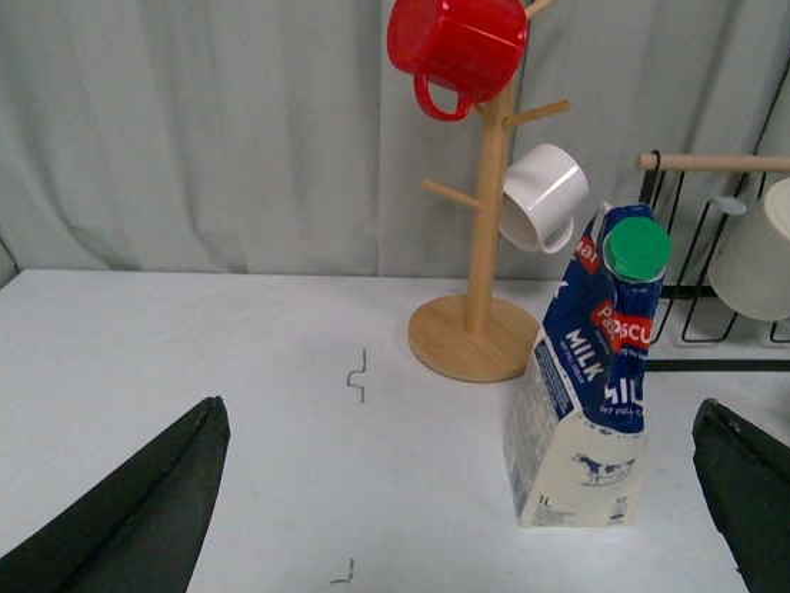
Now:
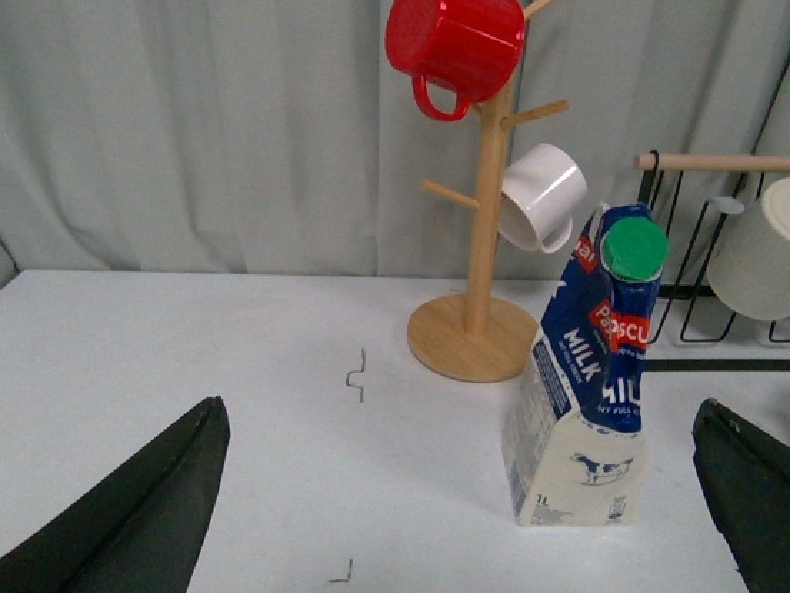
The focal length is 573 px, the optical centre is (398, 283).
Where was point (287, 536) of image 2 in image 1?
[289, 536]
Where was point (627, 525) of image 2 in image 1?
[629, 525]
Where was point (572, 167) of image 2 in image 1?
[573, 168]
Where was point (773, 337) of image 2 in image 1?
[774, 338]
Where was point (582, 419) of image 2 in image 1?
[584, 419]
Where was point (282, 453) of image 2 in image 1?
[283, 453]
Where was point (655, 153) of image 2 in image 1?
[656, 153]
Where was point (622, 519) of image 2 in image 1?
[623, 520]
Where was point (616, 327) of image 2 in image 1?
[618, 328]
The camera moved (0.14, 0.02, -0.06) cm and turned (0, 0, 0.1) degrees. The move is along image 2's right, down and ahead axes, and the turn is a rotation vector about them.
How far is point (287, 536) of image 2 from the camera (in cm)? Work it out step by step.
In image 1: (289, 536)
Lens distortion: small
With the camera's turn undone = (289, 536) rotated by (0, 0, -0.1) degrees = (289, 536)
Shift in x = 289 − 287 = 2 px, too small to triangulate
Estimated depth ≈ 36.3 cm
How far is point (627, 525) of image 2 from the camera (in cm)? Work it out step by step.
In image 1: (629, 525)
Lens distortion: small
With the camera's turn undone = (629, 525) rotated by (0, 0, -0.1) degrees = (629, 525)
Shift in x = 629 − 627 = 2 px, too small to triangulate
Estimated depth ≈ 37.4 cm
